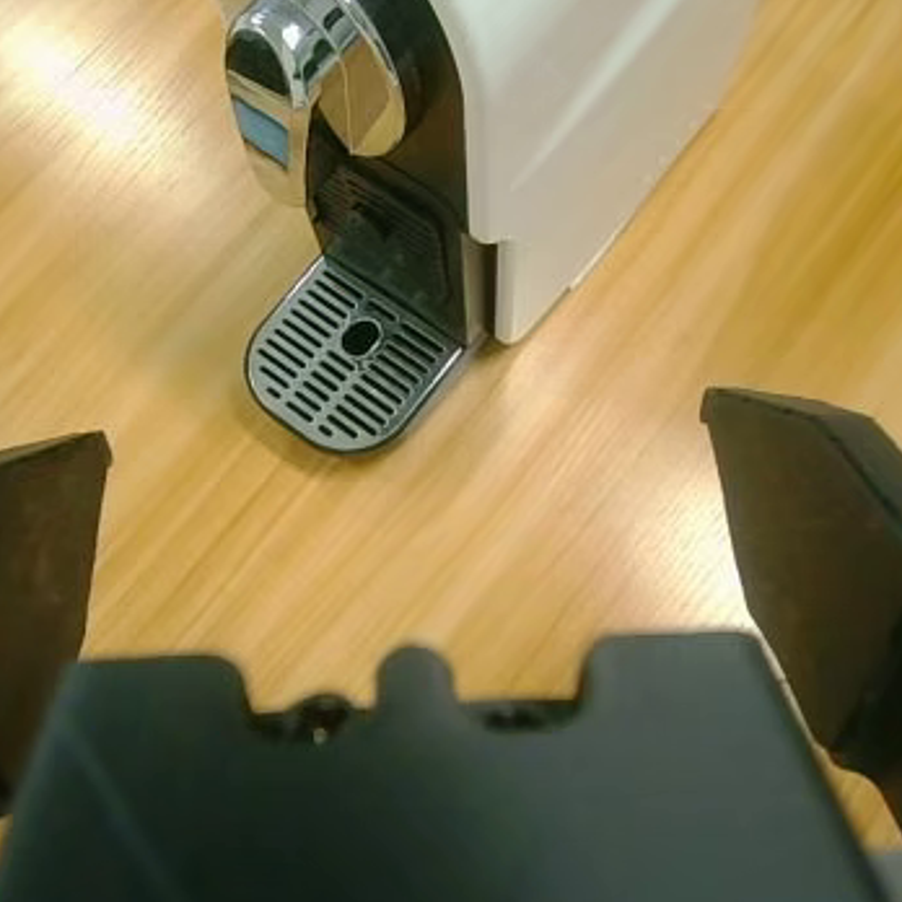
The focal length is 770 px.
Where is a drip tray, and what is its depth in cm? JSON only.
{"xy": [348, 364], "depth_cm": 34.2}
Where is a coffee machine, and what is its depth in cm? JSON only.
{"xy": [485, 14], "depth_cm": 17.5}
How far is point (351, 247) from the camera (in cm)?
32.6
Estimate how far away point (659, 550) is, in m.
0.330
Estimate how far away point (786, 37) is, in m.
0.395
